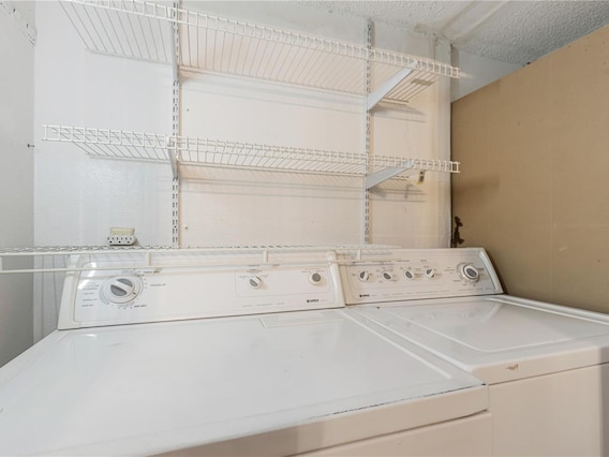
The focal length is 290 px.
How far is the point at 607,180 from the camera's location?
96cm

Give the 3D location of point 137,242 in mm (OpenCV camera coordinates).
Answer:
(-642, 55, 1140)

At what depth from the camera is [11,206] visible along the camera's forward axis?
93 cm

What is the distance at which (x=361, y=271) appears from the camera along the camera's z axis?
43.1 inches

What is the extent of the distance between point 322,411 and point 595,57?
1409 millimetres

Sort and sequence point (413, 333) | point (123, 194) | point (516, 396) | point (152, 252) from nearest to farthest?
point (516, 396)
point (413, 333)
point (152, 252)
point (123, 194)

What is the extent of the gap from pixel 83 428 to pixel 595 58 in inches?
65.5

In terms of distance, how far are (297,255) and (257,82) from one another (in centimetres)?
79

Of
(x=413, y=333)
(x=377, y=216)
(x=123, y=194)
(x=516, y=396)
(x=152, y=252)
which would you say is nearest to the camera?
(x=516, y=396)

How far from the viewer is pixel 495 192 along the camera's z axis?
1.34 meters

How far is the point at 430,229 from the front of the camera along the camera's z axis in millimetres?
1545

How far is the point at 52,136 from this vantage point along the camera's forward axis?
3.56 feet

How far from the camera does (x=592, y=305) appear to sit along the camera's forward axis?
0.99 metres

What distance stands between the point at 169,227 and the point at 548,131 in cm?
154

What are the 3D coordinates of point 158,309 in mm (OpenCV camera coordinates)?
(-428, 237, 866)

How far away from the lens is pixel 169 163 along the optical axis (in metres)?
1.17

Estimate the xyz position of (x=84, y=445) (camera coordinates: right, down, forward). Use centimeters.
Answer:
(-28, 27, 37)

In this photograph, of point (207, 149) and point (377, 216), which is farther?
point (377, 216)

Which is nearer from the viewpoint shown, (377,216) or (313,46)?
(313,46)

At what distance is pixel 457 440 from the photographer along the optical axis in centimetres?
50

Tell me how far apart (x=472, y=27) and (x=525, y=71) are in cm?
44

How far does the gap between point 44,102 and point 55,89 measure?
0.20ft

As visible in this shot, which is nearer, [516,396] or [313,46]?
[516,396]
